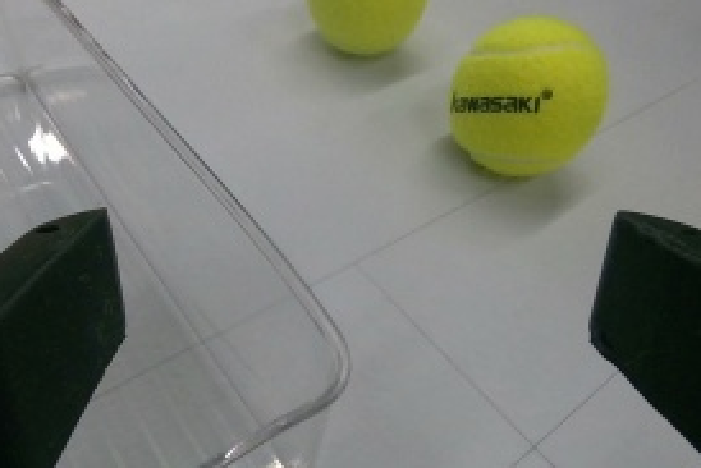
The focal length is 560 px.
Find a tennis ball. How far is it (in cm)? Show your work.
Location: (530, 75)
Edges: (475, 43), (578, 146)
Span in pixels = √((578 - 475)² + (146 - 43)²) = 146 px
True span ≈ 6.0 cm
Distance from the camera = focal length · true span / span in pixels = 560 · 6.0 / 146 = 23.0 cm
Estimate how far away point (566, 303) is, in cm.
21.6
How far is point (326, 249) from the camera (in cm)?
22.0
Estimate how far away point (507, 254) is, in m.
0.229
